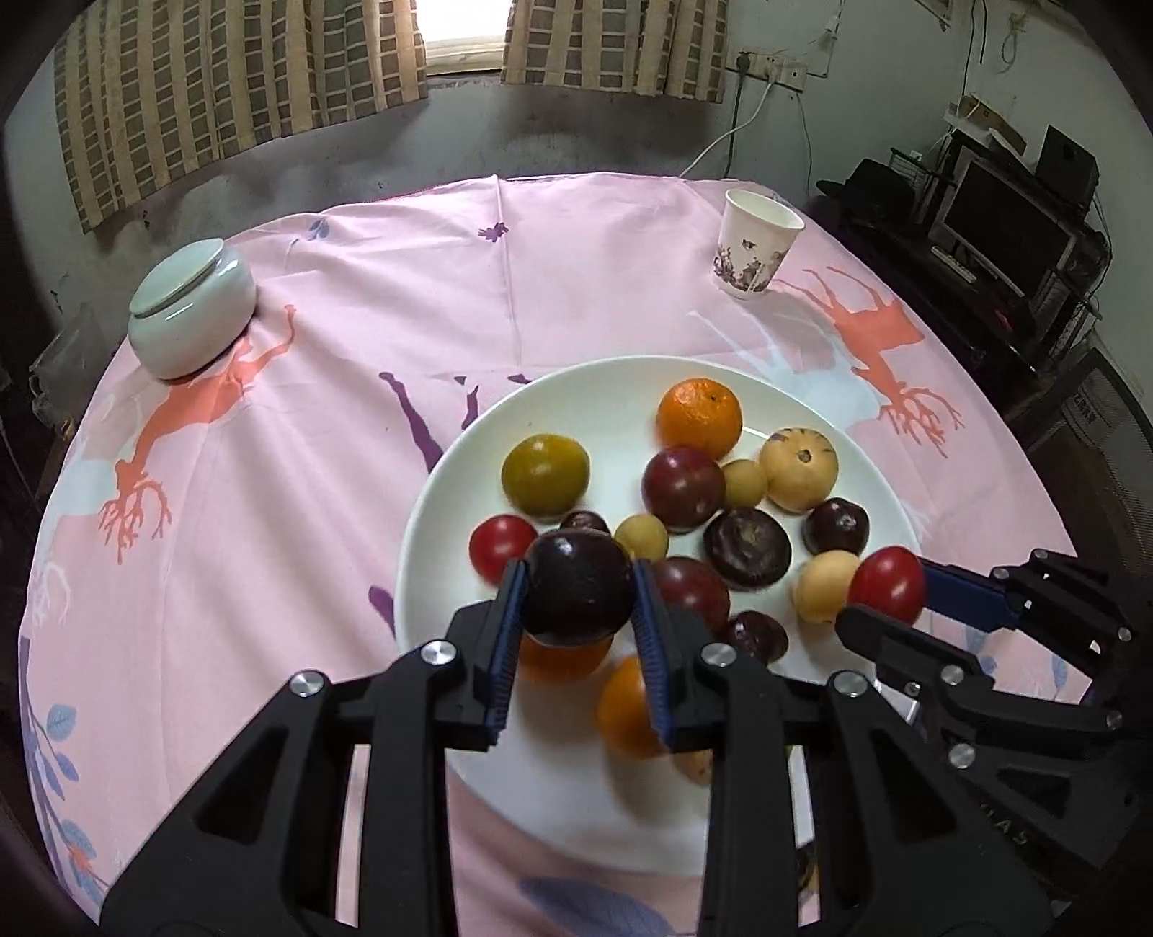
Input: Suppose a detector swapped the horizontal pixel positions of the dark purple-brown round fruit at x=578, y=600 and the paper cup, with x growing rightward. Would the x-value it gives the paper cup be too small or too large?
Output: too small
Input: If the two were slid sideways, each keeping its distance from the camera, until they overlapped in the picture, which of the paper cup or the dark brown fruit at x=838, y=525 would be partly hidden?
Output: the paper cup
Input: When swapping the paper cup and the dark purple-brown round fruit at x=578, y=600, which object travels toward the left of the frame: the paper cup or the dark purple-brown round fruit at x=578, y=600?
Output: the paper cup
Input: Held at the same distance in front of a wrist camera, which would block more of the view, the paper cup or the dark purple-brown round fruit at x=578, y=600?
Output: the paper cup
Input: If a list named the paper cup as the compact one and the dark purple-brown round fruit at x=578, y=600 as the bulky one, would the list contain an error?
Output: yes
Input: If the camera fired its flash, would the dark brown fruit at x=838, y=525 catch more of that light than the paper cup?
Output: yes
